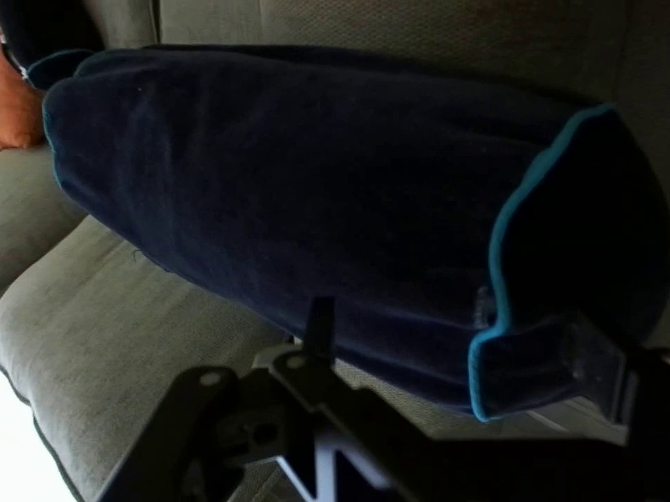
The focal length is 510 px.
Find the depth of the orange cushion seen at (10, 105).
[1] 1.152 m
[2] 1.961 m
[1]
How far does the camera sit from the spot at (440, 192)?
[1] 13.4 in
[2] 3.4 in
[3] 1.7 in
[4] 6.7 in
[4]
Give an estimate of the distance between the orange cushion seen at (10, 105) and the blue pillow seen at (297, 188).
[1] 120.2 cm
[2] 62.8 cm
[1]
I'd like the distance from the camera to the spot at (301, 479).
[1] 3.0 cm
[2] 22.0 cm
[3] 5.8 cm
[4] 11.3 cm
[4]
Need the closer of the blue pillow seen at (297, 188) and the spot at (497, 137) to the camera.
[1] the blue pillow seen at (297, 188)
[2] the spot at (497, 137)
[2]
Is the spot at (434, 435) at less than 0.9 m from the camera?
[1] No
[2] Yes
[2]
